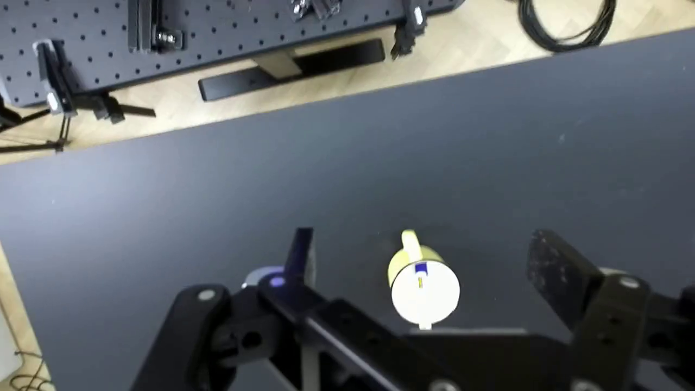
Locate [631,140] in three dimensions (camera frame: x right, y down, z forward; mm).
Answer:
(420, -84, 595)

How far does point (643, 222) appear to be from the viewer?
0.618m

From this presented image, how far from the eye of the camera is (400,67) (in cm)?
146.2

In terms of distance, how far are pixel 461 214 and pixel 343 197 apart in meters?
0.183

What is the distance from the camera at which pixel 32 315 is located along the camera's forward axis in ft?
2.064

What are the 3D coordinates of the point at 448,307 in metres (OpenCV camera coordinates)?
(0.136, 0.152, 0.549)

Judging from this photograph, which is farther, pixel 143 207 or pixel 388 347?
pixel 143 207

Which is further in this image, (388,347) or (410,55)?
(410,55)

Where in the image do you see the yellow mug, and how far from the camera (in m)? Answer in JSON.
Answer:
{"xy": [441, 295], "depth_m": 0.557}

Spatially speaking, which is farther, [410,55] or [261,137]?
[410,55]

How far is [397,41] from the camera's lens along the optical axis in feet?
2.124

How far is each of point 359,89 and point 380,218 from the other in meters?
0.967

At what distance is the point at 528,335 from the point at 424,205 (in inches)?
20.26

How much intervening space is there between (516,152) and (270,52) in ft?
1.306

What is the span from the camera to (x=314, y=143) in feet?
1.933

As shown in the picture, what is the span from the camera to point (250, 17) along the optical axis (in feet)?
1.879

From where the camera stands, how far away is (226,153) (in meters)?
0.590

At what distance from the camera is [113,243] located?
0.609 m
